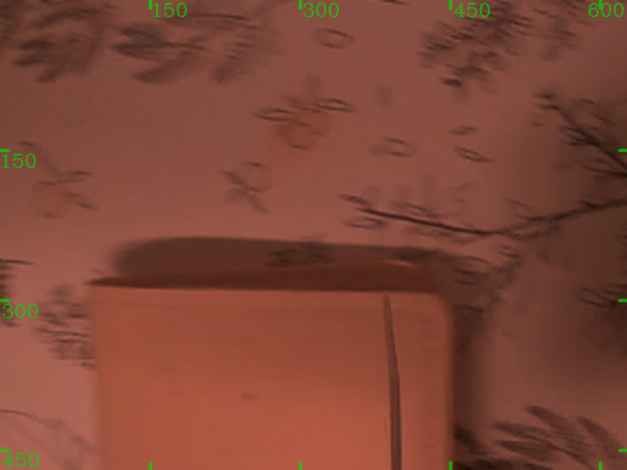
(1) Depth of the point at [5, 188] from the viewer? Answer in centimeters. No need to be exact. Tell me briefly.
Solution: Somewhere near 20 centimeters.
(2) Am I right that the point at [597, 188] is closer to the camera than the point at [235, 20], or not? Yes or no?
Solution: Yes.
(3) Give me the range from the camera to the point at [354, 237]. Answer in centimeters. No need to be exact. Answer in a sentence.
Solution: It's about 17 centimeters away.
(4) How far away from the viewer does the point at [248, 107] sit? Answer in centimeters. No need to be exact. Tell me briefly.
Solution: Close to 17 centimeters.
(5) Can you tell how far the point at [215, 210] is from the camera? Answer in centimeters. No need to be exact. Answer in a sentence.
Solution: It's about 18 centimeters away.
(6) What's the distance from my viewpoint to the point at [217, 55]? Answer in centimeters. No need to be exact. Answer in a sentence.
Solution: I'd estimate 18 centimeters.
